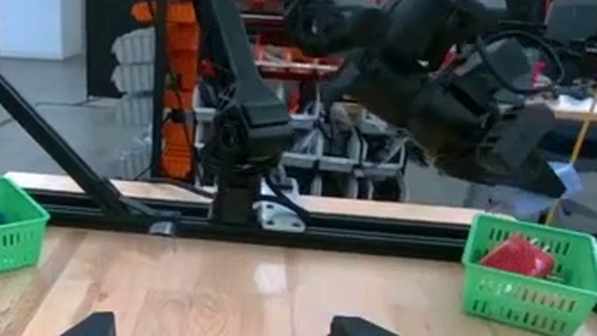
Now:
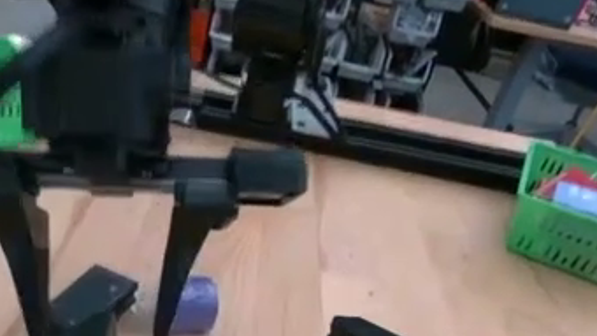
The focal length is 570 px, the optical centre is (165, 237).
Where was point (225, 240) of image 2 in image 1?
[208, 332]
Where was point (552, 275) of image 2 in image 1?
[509, 332]
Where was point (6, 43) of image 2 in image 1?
[4, 180]
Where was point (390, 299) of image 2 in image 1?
out of view
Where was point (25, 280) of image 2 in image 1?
out of view
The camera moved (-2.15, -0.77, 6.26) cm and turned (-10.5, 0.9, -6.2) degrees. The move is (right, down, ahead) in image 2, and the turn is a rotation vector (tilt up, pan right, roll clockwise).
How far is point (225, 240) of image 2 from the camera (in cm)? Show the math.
In image 1: (208, 332)
Lens distortion: small
Corrected for the turn = (208, 332) rotated by (10.5, -0.9, 6.2) degrees = (194, 230)
Shift in x = 194 - 225 = -31 px
Pixels from centre = 194 - 165 = 29 px
Depth = (focal length * move right - pixels from centre * move ahead) / shift = (570 * (-2.15) - 29 * 6.26) / (-31) = (-1225.5 - 181.54) / (-31) = -1407.04 / (-31) = 45.4 cm
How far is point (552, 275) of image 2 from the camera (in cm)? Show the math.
In image 1: (509, 332)
Lens distortion: small
Corrected for the turn = (509, 332) rotated by (10.5, -0.9, 6.2) degrees = (484, 261)
Shift in x = 484 - 552 = -68 px
Pixels from centre = 484 - 165 = 319 px
Depth = (focal length * move right - pixels from centre * move ahead) / shift = (570 * (-2.15) - 319 * 6.26) / (-68) = (-1225.5 - 1996.94) / (-68) = -3222.44 / (-68) = 47.4 cm
